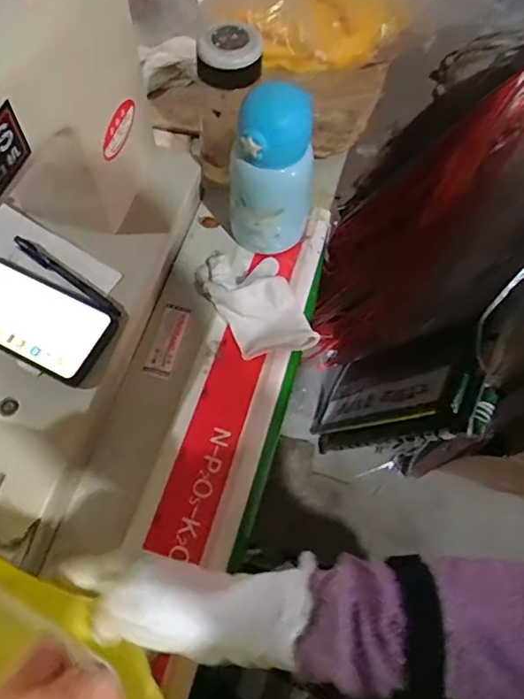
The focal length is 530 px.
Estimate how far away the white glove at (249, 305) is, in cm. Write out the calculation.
Edge pixels: (218, 252), (273, 351)
True span parallel to the image plane ≈ 11.9 cm
Span in pixels = √((273 - 218)² + (351 - 252)²) = 113 px
Distance from the camera = focal length · true span / span in pixels = 530 · 11.9 / 113 = 55.8 cm
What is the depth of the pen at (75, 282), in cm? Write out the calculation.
Edge pixels: (14, 236), (122, 316)
True span parallel to the image plane ≈ 13.1 cm
Span in pixels = √((122 - 14)² + (316 - 236)²) = 134 px
Distance from the camera = focal length · true span / span in pixels = 530 · 13.1 / 134 = 51.8 cm
